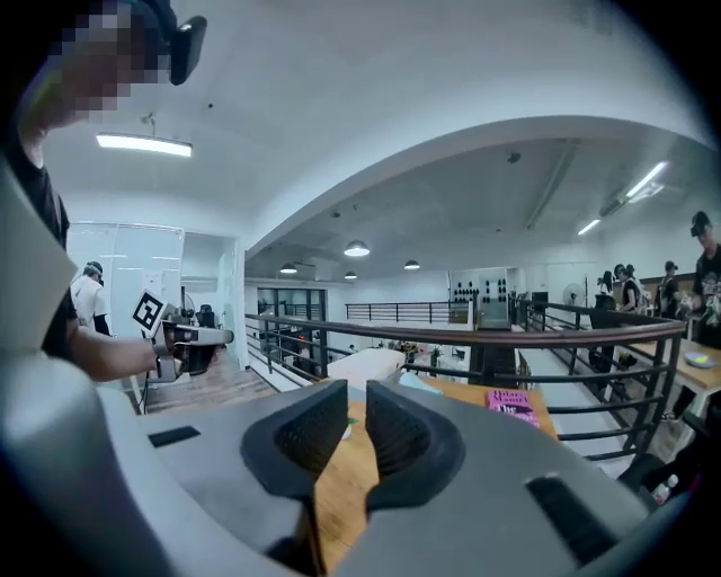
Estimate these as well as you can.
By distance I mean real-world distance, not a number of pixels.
What's the length of the vector from the spot at (374, 177) to the spot at (267, 375)? Tell me briefly.
Roughly 273 centimetres.
Find the depth of the spot at (229, 160). Tell me briefly.
Roughly 183 centimetres from the viewpoint.
Are the camera and the spot at (374, 177) separated by more than 300 centimetres? Write 1 for yes and 0 for no.
0
Which is farther from the spot the photo was taken from, the spot at (364, 247) or the spot at (267, 375)? Tell me briefly.
The spot at (364, 247) is farther.
More than 100 centimetres between the camera and the spot at (261, 243)? Write 1 for yes and 0 for no.
1
